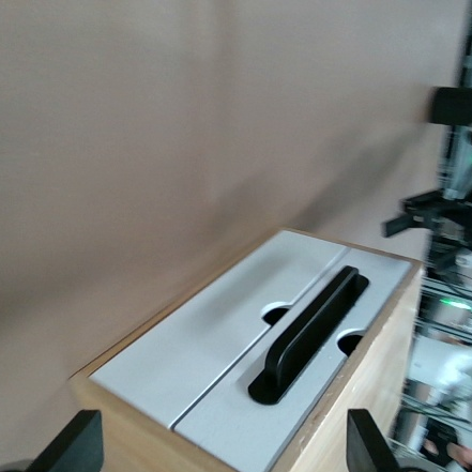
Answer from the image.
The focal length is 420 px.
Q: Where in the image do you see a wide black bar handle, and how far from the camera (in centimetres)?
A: (313, 331), 37.3 cm
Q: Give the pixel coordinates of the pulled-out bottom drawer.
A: Not in the image.
